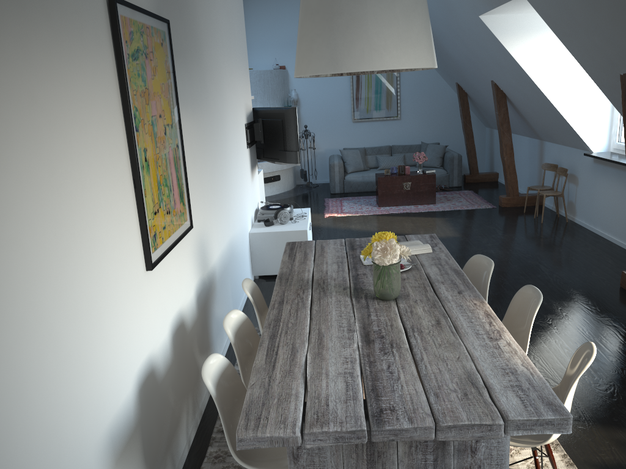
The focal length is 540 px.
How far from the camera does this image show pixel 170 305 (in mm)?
2847

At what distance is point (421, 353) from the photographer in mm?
2290

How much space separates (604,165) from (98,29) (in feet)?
19.5

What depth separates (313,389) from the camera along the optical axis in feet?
6.77

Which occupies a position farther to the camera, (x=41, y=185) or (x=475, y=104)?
(x=475, y=104)

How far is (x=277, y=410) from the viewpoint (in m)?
1.94

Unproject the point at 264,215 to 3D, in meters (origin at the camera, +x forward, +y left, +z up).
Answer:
(6.00, 0.54, 0.21)

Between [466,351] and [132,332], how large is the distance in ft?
4.64

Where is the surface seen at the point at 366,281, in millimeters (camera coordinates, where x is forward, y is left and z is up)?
(3176, -313, -278)

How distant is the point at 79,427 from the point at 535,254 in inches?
206

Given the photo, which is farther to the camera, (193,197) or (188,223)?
(193,197)

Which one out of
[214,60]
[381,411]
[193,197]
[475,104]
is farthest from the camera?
[475,104]

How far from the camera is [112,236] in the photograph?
7.04 ft

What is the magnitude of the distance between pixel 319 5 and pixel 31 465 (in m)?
2.04

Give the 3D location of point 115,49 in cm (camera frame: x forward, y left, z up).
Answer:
(225, 82, 77)

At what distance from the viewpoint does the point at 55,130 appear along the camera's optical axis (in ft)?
5.71

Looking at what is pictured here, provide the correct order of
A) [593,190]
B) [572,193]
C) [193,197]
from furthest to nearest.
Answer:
1. [572,193]
2. [593,190]
3. [193,197]

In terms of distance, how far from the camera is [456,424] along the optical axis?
181 cm

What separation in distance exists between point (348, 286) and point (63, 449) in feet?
5.81

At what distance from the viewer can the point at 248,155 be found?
5850mm

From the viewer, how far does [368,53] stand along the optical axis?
232 cm

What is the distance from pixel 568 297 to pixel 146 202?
151 inches

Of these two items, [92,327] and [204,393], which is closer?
[92,327]
